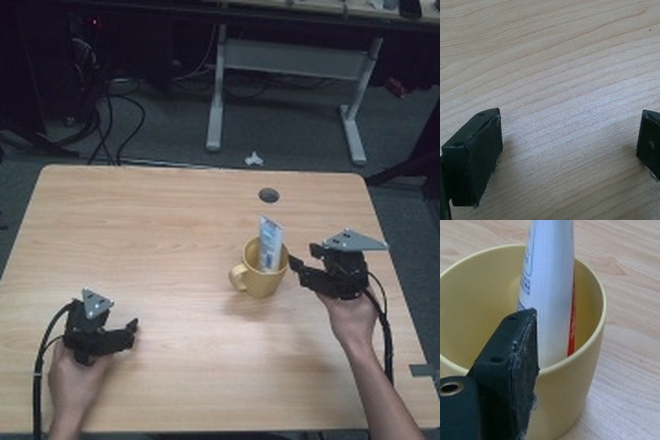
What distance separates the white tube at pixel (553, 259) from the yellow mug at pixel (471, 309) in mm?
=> ~76 millimetres
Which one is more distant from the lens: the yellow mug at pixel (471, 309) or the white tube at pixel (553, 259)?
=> the yellow mug
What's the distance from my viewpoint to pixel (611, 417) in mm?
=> ~215 millimetres
